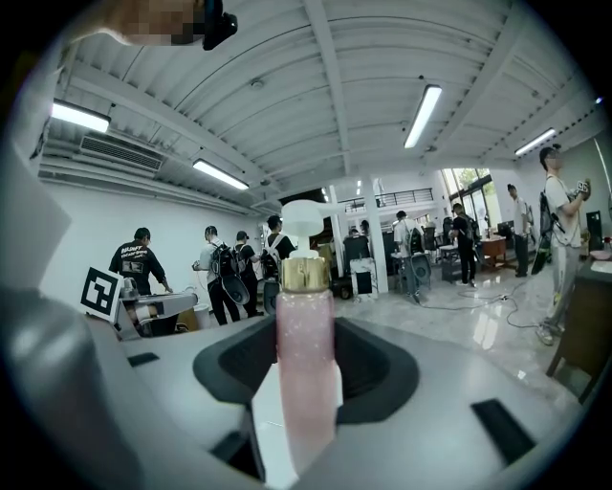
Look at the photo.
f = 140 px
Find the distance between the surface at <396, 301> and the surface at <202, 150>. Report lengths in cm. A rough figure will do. 418
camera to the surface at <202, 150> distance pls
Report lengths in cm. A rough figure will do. 171
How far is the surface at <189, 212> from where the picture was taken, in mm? 2621
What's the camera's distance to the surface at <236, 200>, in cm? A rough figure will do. 382
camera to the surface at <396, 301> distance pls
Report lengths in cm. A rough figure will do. 233
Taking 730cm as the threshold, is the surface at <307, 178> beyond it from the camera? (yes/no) no
